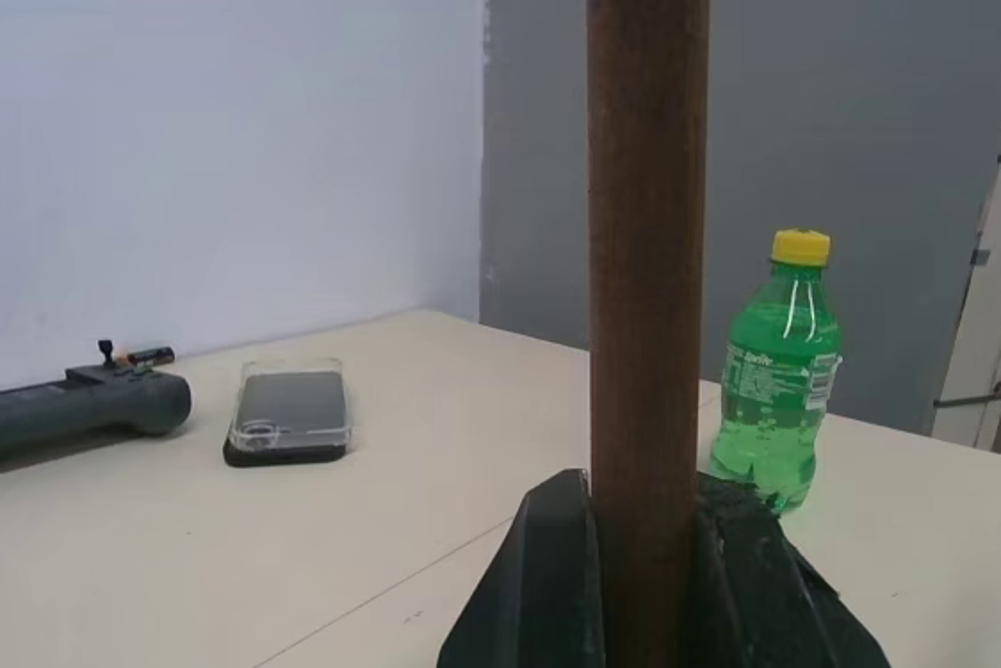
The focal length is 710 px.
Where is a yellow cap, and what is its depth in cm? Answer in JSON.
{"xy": [797, 246], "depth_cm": 36.7}
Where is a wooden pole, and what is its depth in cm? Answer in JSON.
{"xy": [647, 41], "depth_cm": 6.8}
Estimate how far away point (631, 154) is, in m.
0.070
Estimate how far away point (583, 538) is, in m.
0.074
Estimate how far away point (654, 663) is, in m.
0.081
